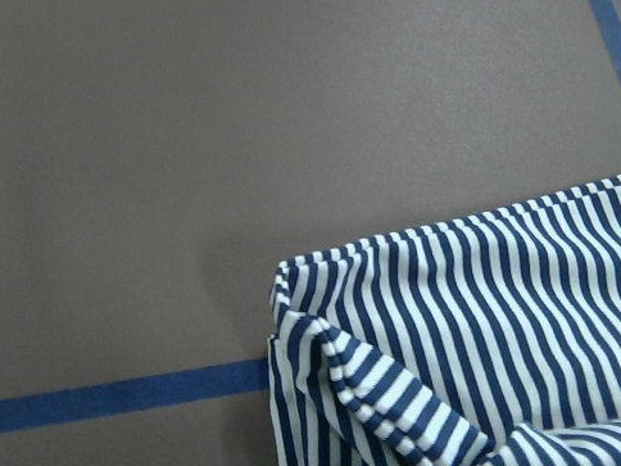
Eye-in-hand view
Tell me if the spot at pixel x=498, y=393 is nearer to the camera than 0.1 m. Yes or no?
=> No
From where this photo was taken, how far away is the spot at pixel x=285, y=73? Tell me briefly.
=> Estimated at 0.225 m.
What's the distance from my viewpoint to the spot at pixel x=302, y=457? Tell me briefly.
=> Depth: 0.180 m.
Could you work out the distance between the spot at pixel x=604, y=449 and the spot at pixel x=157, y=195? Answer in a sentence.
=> That's roughly 0.161 m.
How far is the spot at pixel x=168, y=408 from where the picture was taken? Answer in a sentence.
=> It's roughly 0.190 m from the lens.
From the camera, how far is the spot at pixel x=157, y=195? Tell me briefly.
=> 0.210 m from the camera.
